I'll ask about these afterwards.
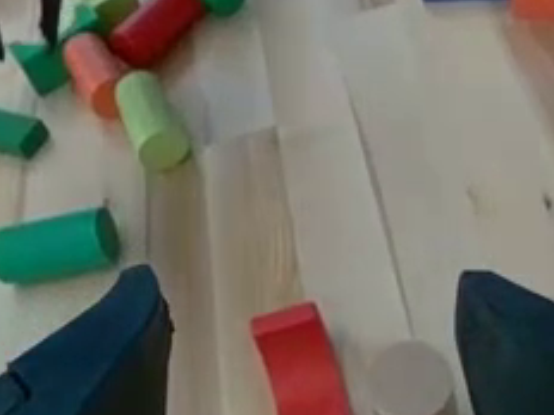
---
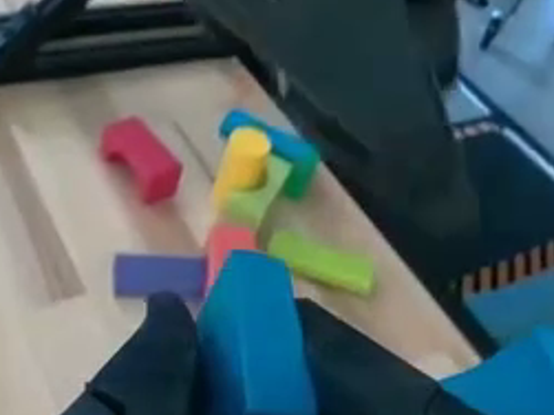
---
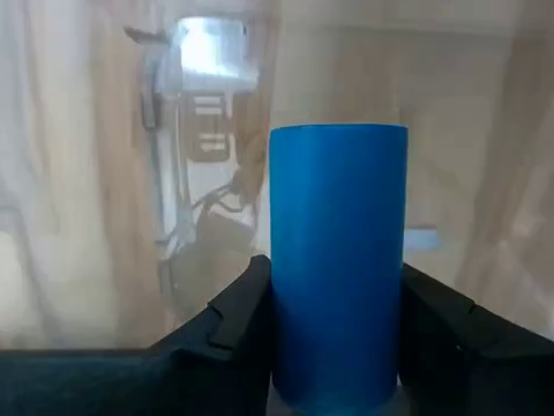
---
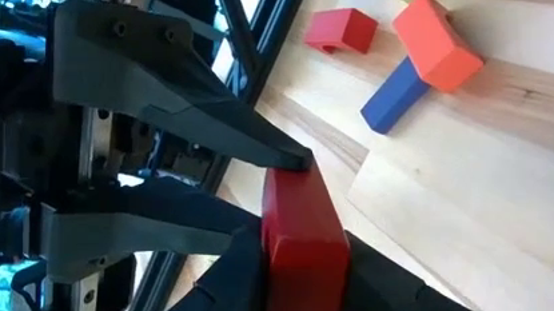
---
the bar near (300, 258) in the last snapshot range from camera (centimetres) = 8.4
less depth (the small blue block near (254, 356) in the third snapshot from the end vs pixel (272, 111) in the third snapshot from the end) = small blue block near (254, 356) in the third snapshot from the end
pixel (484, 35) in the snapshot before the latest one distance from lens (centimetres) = 14.5
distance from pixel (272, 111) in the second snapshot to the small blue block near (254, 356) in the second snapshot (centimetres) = 55.6
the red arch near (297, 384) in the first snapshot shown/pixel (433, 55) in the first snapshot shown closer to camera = red arch near (297, 384) in the first snapshot shown
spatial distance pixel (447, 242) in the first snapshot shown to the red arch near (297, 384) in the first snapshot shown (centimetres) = 10.0
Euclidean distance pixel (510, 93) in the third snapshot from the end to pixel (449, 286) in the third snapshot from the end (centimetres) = 198.0
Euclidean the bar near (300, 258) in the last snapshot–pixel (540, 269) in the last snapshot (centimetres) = 19.3
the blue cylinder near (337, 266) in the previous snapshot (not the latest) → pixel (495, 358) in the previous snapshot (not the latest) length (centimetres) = 3.1
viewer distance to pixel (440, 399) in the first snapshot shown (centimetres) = 25.9
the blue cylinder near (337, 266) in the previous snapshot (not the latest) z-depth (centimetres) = 7.4
